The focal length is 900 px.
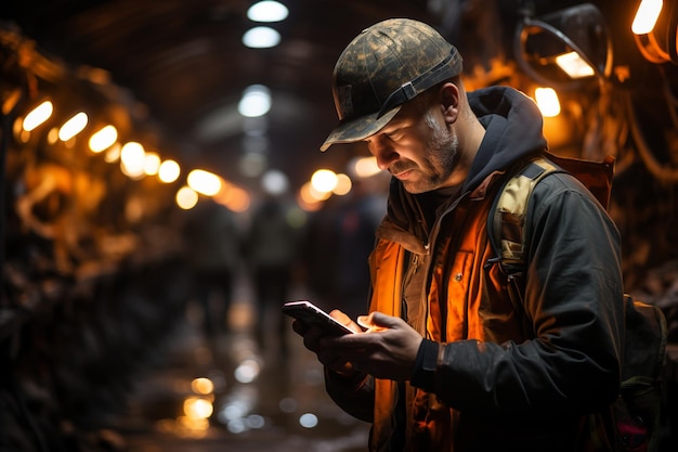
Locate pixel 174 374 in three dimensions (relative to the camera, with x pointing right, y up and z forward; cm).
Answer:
(-216, -196, 1181)

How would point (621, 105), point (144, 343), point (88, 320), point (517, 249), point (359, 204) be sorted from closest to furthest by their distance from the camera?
point (517, 249)
point (621, 105)
point (359, 204)
point (88, 320)
point (144, 343)

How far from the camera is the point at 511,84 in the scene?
6.86m

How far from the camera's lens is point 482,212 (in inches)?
108

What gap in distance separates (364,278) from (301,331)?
5.58 m

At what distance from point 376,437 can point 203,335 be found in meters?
13.1

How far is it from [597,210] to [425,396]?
2.68ft

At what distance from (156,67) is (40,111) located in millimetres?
7629

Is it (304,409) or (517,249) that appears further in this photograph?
(304,409)

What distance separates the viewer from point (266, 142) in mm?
35750

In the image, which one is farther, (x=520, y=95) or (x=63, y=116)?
(x=63, y=116)

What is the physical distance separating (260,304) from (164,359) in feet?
5.45

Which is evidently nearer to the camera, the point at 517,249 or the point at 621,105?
the point at 517,249

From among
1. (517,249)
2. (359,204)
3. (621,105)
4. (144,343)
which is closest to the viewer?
(517,249)

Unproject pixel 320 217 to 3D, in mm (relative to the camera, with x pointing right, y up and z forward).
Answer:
(-262, 120, 12383)

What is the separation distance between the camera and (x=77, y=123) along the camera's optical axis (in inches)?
376

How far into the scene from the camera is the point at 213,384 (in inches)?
432

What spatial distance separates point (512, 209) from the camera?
264cm

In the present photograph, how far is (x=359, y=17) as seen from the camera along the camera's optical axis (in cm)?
1194

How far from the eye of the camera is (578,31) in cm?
528

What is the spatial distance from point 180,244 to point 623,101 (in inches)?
640

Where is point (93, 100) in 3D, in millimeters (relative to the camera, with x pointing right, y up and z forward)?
(-2964, 1518, 10820)

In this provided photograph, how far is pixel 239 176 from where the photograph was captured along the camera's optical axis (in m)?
42.5
